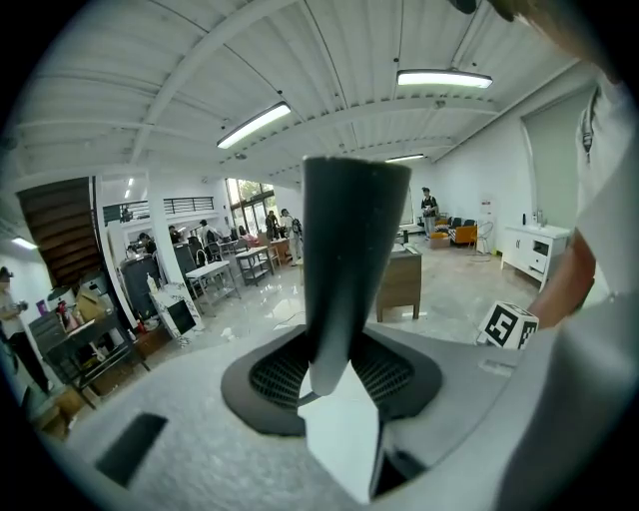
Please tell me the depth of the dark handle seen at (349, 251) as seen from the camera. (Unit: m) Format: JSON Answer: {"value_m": 0.05}
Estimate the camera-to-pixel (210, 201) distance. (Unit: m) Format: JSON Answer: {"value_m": 5.44}
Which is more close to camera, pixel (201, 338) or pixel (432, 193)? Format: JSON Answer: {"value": "pixel (201, 338)"}
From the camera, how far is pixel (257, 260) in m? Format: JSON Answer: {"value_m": 3.84}
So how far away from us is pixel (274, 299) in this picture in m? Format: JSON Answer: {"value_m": 2.50}
